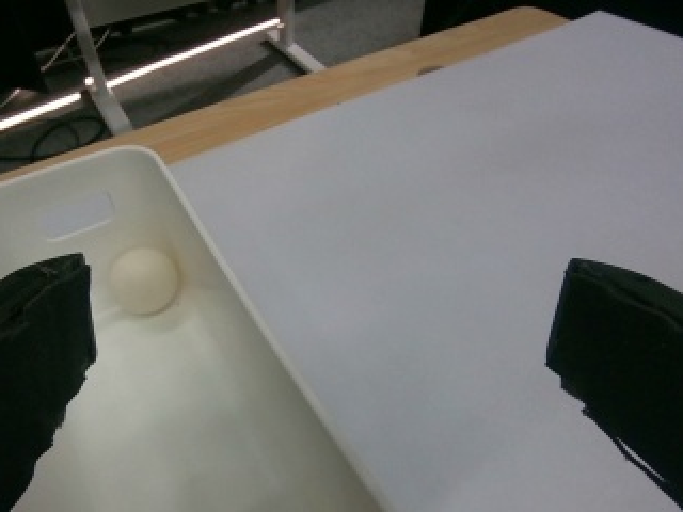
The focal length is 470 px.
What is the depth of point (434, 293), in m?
0.294
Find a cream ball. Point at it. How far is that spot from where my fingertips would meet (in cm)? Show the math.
Where the fingertips would meet: pixel (317, 287), depth ≈ 11.4 cm
Cream ball: pixel (144, 280), depth ≈ 26.6 cm
Ahead = object depth - fingertip depth = 26.6 - 11.4 = 15.2 cm
Right of the fingertips ≈ -8.6 cm
Down from the fingertips ≈ 0.6 cm
Straight-line distance = sqrt(ahead^2 + right^2 + down^2) = sqrt(15.2^2 + (-8.6)^2 + 0.6^2) = 17.5 cm
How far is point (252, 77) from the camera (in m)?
1.749
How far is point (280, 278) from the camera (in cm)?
30.4
